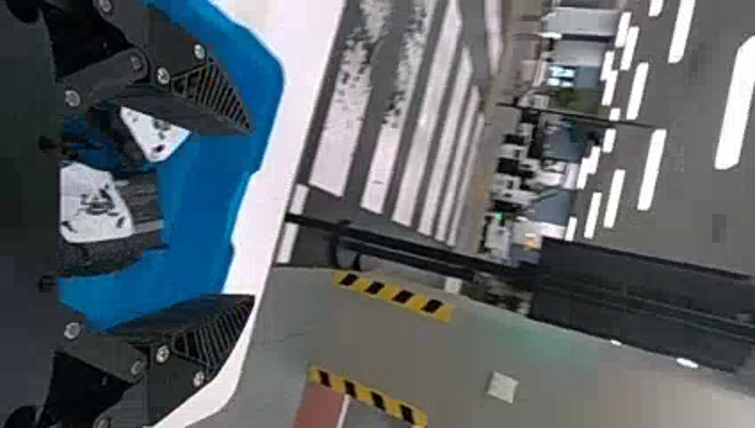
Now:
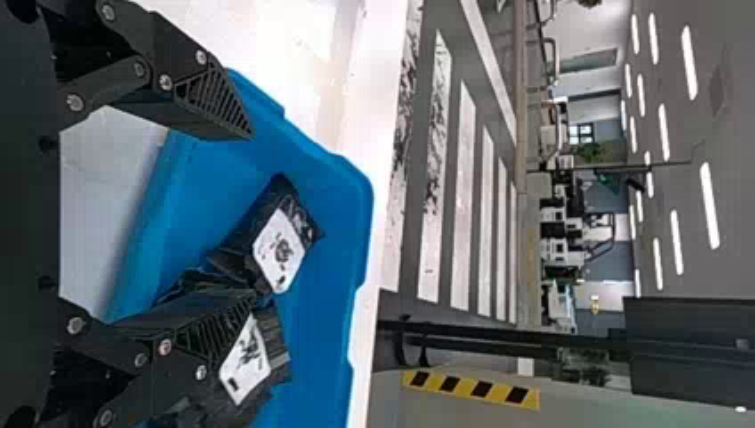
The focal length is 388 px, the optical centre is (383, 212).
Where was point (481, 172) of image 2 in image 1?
[452, 94]
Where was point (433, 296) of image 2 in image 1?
[377, 207]
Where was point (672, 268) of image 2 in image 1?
[602, 221]
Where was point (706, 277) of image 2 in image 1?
[628, 234]
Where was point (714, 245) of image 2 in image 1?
[643, 207]
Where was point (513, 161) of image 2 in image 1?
[487, 90]
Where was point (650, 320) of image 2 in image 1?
[559, 259]
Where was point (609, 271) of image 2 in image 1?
[549, 215]
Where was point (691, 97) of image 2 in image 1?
[674, 59]
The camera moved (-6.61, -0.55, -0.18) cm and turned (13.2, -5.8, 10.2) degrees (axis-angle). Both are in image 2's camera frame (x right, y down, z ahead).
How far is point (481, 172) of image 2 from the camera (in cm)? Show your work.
In image 1: (452, 94)
Lens distortion: small
With the camera's turn undone = (452, 94) rotated by (-13.2, 5.8, -10.2) degrees = (475, 172)
Shift in x = 475 - 481 = -6 px, too small to triangulate
Estimated depth ~ 445.2 cm
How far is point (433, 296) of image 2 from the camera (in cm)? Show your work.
In image 1: (377, 207)
Lens distortion: small
With the camera's turn undone = (377, 207) rotated by (-13.2, 5.8, -10.2) degrees = (424, 295)
Shift in x = 424 - 433 = -9 px, too small to triangulate
Estimated depth ~ 294.5 cm
